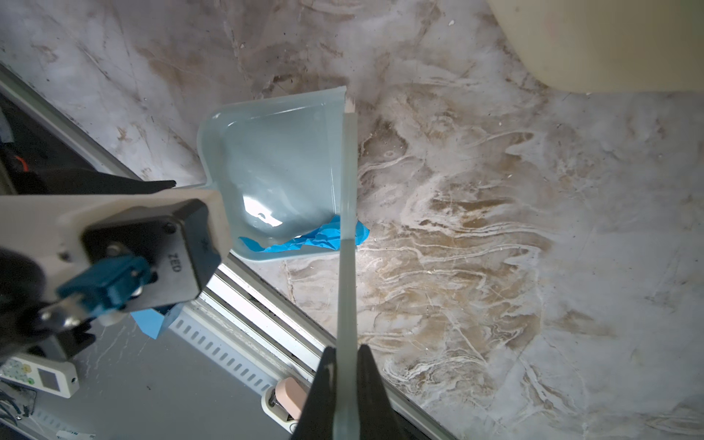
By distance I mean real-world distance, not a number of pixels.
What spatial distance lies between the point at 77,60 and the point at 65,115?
5.1 cm

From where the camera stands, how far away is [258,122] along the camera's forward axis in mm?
204

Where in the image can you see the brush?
[348, 182]

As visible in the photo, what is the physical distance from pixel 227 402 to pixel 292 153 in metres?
0.338

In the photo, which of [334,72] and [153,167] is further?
[153,167]

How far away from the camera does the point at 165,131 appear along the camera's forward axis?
0.730 feet

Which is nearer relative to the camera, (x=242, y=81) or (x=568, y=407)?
(x=242, y=81)

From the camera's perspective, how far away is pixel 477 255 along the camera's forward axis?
0.747 feet

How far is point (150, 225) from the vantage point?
83mm

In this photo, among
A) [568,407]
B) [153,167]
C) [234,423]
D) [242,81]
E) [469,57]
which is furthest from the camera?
[234,423]

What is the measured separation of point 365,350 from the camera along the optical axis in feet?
0.290

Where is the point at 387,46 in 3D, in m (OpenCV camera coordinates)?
(0.030, -0.118, 0.181)

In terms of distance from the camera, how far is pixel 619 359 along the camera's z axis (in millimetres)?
248

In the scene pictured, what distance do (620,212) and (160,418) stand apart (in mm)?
606

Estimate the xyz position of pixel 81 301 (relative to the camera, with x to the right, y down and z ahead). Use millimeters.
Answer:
(-73, 21, 68)

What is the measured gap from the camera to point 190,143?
22.4 centimetres

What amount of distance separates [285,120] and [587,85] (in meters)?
0.223

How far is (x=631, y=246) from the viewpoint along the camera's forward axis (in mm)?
209
